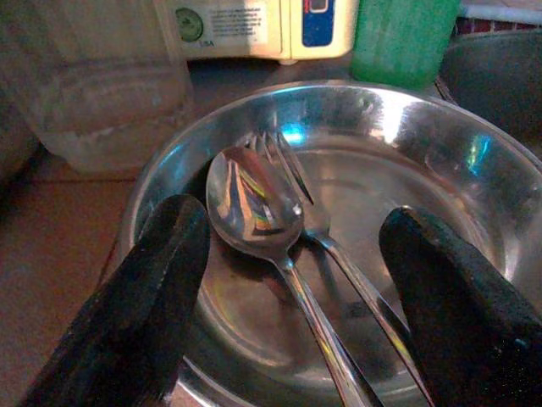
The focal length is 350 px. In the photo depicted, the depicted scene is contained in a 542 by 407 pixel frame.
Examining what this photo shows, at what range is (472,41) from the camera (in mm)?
292

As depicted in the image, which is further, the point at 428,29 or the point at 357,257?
the point at 428,29

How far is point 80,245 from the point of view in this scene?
16.1 centimetres

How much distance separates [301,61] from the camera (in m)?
0.245

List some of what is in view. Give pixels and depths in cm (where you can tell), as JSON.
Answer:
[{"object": "fork", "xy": [296, 181], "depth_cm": 17.2}, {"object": "spoon", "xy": [253, 204]}]

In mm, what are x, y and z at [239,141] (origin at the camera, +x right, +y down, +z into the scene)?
(-18, -32, 180)

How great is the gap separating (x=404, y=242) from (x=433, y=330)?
25 mm

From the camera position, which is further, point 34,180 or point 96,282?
point 34,180

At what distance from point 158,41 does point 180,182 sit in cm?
8.6

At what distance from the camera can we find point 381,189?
0.574ft

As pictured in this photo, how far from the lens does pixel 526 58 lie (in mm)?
312

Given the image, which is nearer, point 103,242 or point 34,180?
point 103,242

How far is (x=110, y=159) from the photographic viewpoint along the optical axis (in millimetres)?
191

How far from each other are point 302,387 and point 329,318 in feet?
0.088

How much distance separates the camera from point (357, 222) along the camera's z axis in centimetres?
16.3

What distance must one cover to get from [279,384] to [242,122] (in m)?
0.123

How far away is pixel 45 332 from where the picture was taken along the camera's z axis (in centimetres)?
13.4

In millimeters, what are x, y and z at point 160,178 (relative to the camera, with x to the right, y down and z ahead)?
(-50, -10, 149)
